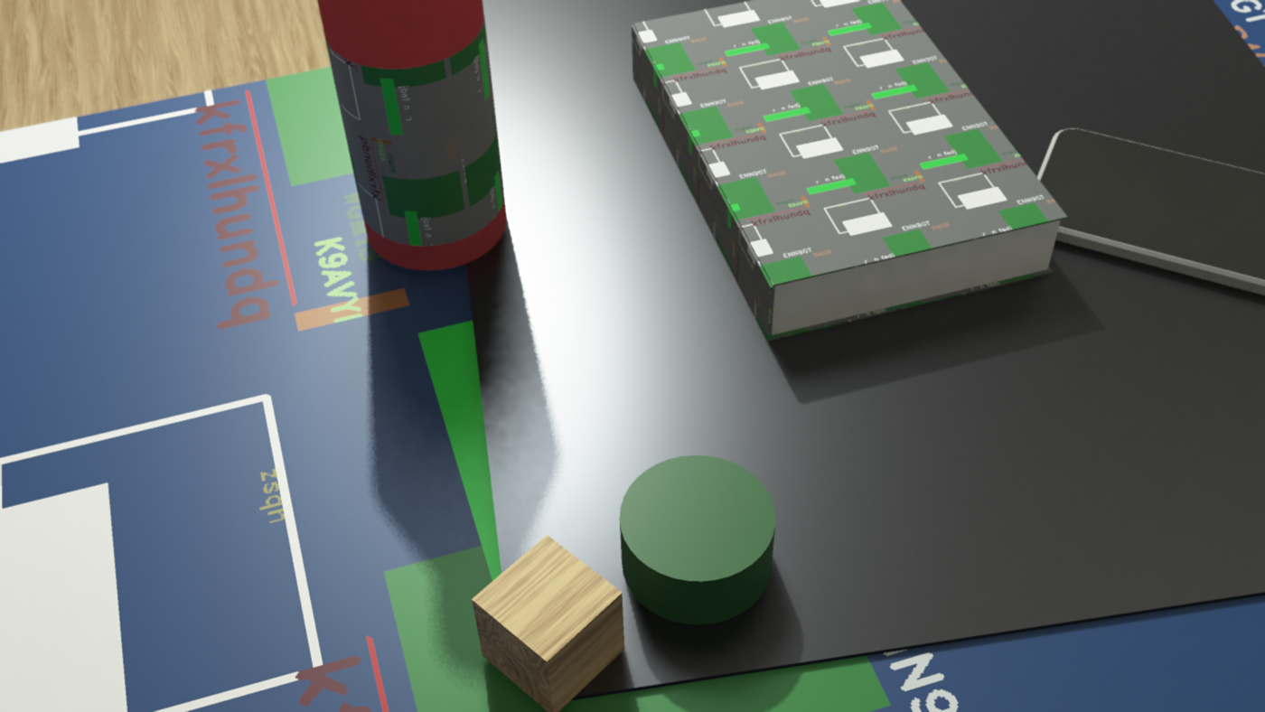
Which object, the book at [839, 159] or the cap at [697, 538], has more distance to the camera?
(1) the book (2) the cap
(1)

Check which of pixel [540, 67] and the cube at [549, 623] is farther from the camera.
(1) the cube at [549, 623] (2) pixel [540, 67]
(2)

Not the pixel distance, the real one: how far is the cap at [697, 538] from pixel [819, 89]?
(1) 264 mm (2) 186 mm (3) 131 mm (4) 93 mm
(1)

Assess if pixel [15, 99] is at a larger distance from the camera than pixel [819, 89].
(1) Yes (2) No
(1)

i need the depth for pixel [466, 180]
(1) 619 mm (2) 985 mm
(1)

